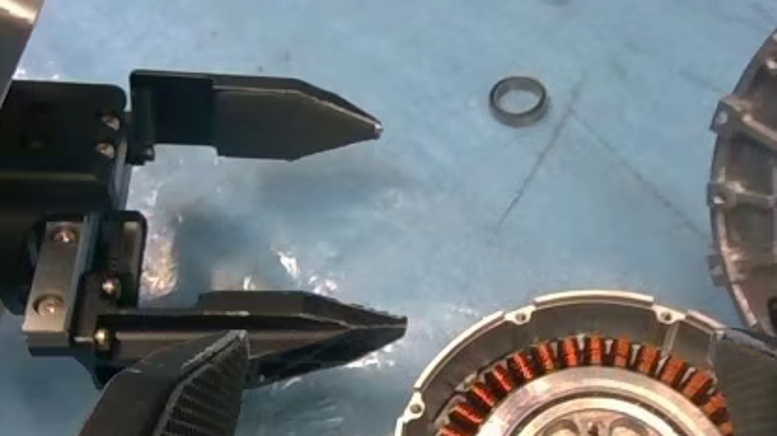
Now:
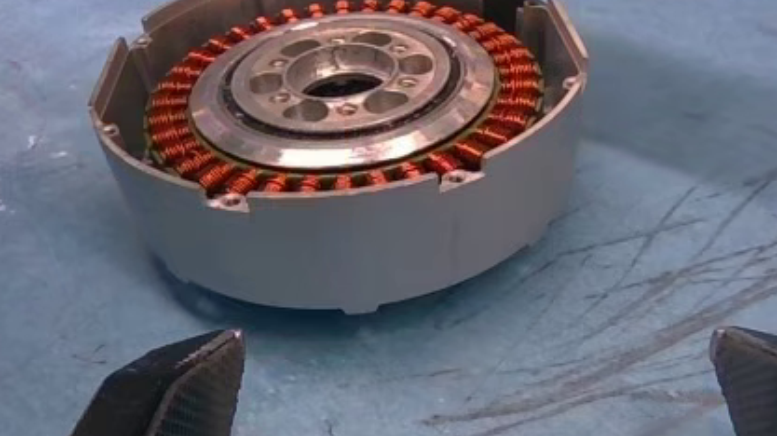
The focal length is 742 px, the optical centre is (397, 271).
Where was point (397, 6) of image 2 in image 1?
[651, 359]
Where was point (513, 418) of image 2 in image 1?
out of view
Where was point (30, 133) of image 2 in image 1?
hidden
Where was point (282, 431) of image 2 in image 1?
out of view
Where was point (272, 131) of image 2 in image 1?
out of view
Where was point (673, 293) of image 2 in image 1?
out of view
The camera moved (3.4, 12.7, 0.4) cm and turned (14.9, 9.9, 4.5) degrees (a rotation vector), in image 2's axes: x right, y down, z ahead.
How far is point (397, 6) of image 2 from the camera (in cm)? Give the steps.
In image 1: (651, 359)
Lens distortion: small
Corrected for the turn = (651, 359) rotated by (-14.9, -9.9, -4.5) degrees = (539, 541)
Shift in y = 541 − 6 = 535 px
Pixels from centre = 541 − 271 = 270 px
Depth = (focal length × move down − pixels from centre × move ahead) ÷ shift = (742 × 12.7 − 270 × 0.4) ÷ 535 = (9423.4 − 108) ÷ 535 = 9315.4 ÷ 535 = 17.4 cm
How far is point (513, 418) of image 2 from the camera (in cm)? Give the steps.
In image 1: out of view, so can't triangulate
Estimated depth ≈ 12.1 cm
